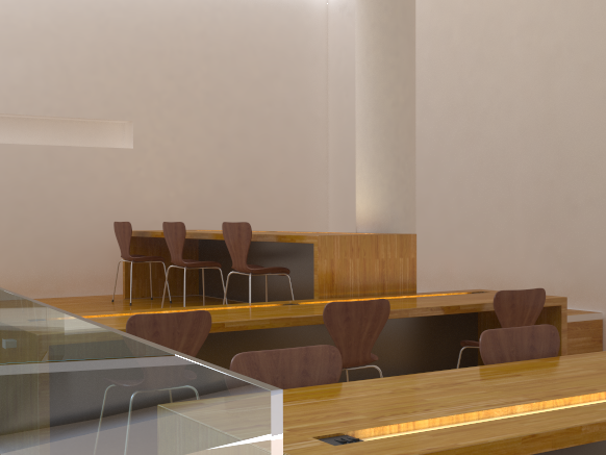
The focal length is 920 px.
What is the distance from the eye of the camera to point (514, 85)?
763cm

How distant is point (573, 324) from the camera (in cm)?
671

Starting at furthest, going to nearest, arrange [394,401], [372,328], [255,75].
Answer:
1. [255,75]
2. [372,328]
3. [394,401]

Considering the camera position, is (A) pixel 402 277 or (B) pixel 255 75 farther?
(B) pixel 255 75

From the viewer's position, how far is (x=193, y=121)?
29.9ft

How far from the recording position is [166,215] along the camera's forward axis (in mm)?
8963

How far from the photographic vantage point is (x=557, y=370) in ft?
9.56

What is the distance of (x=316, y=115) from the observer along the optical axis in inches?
389

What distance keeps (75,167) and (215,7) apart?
2.17 meters

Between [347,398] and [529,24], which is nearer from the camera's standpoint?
[347,398]

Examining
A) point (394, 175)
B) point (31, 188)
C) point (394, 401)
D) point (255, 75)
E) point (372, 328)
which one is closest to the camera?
point (394, 401)

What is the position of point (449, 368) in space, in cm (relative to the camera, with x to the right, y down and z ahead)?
(96, 92, 603)

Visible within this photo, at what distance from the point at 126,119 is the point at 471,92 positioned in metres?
3.21

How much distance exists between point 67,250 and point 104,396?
235 inches

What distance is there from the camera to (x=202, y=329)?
3.96m

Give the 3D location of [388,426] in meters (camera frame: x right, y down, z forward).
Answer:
(0.20, 0.46, 2.15)

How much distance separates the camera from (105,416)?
2.68 meters

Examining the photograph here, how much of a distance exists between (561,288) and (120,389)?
5319 mm

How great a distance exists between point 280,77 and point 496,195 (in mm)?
2908

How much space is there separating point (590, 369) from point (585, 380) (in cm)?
22

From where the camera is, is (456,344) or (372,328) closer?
(372,328)

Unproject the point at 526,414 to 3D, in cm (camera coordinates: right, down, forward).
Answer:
(55, 46, 225)

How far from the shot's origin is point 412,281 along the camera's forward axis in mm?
5932
